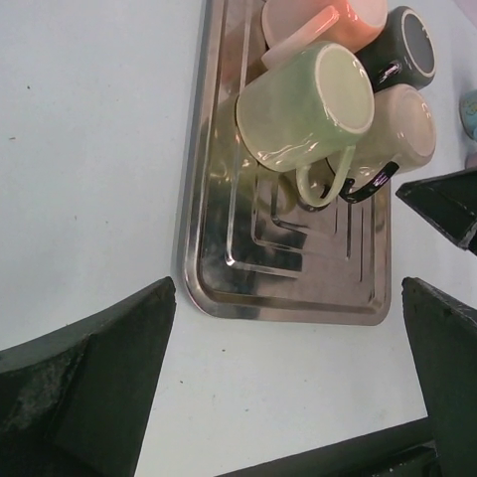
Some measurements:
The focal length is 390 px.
(1) closer to the fingers: the tray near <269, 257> or the handle near <320, 24>
Answer in a sentence.
Solution: Between the handle near <320, 24> and the tray, the end-of-arm tool is nearest to the tray.
